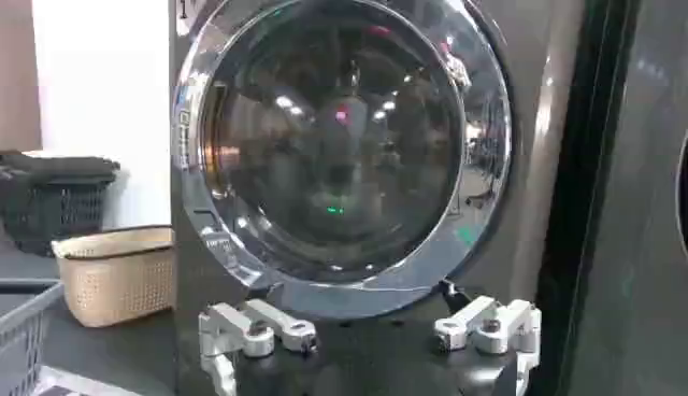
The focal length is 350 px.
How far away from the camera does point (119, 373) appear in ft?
1.856

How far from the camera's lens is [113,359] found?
604 millimetres

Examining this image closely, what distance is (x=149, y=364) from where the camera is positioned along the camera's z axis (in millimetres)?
596
